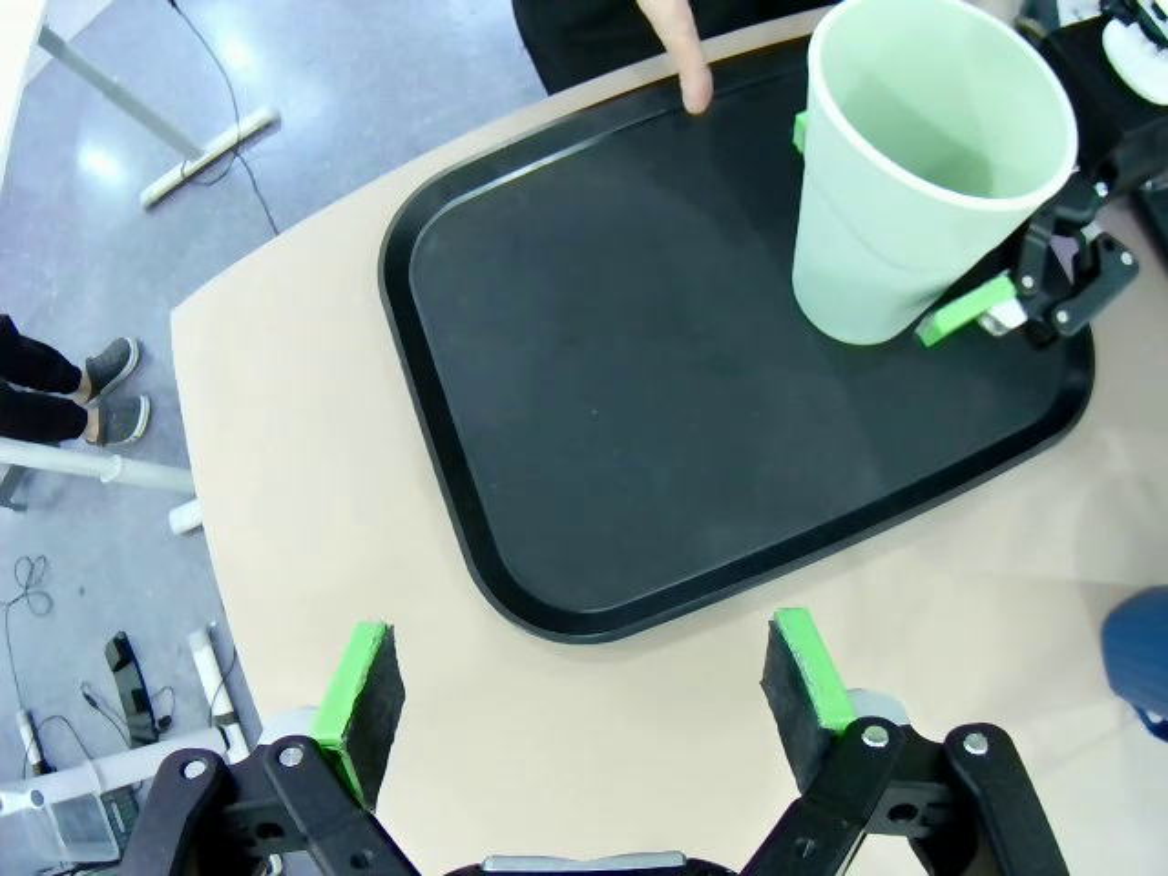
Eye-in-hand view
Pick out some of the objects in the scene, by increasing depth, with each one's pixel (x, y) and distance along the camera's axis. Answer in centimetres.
1. black tray: [632, 417]; 31.8 cm
2. gray shoe: [121, 420]; 142.1 cm
3. gray shoe: [106, 369]; 143.4 cm

